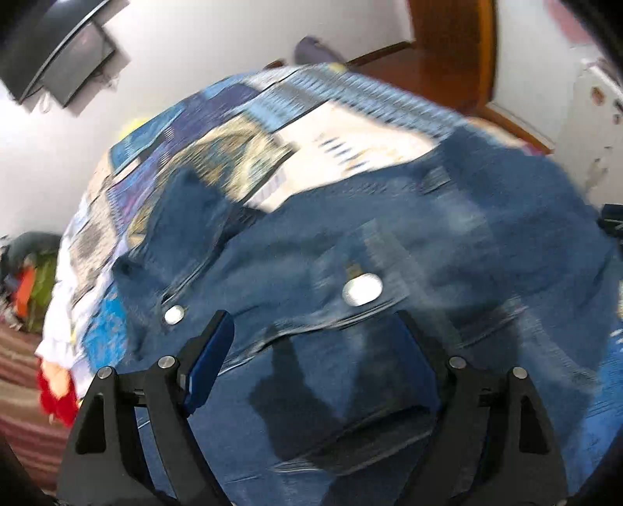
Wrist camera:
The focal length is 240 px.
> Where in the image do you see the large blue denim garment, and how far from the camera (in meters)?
[389, 241], 0.141 m
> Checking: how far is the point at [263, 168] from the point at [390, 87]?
0.218 m
